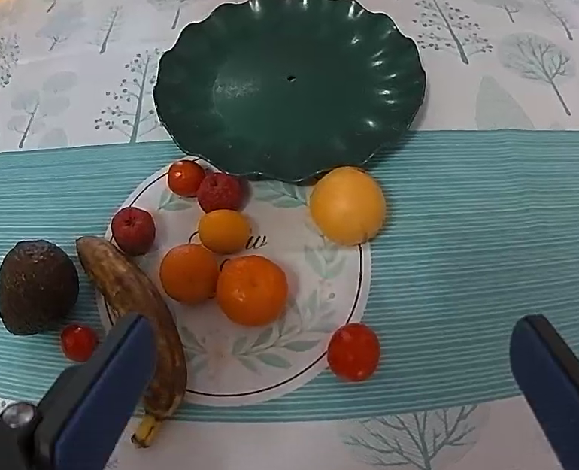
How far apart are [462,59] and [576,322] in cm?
28.3

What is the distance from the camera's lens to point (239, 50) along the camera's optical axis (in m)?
0.43

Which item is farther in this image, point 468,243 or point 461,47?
point 461,47

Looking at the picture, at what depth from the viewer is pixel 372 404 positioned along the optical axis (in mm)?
281

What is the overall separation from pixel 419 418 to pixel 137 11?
20.25 inches

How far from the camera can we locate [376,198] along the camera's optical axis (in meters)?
0.30

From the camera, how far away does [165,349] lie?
275 millimetres

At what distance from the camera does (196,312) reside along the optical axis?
0.32 m

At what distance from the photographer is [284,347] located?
302 mm

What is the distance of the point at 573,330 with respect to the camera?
0.29 m

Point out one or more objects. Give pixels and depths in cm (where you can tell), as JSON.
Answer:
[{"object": "dark avocado", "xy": [37, 288], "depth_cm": 27.6}, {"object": "empty dark green scalloped plate", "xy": [291, 85], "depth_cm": 40.2}, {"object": "large yellow-orange citrus", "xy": [347, 205], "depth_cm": 29.8}, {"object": "browned banana", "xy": [144, 310]}]

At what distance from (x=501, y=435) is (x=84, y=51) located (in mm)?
541

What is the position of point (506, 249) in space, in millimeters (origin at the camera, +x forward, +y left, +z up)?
(324, -165, -14)

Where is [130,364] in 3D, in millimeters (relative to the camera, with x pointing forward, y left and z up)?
(105, 39, -32)

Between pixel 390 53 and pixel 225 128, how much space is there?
0.17 metres

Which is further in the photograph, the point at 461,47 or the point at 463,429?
the point at 461,47

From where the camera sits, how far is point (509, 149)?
36.6cm

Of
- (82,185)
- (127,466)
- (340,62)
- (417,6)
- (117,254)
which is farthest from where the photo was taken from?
(417,6)
